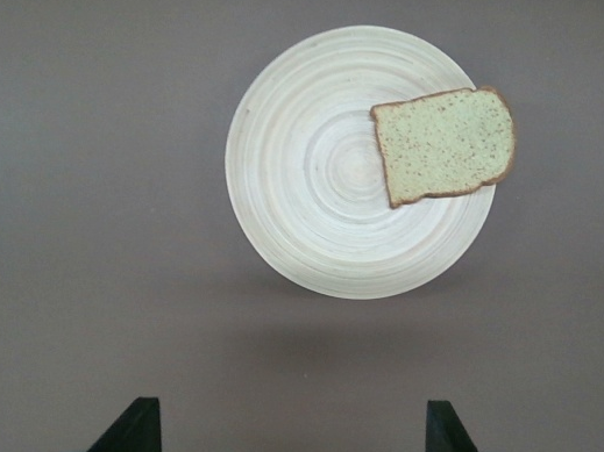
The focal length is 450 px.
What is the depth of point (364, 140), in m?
0.524
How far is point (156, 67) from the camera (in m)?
0.519
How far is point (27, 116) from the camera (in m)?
0.529
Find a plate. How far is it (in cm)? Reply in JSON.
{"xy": [320, 177], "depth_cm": 52.8}
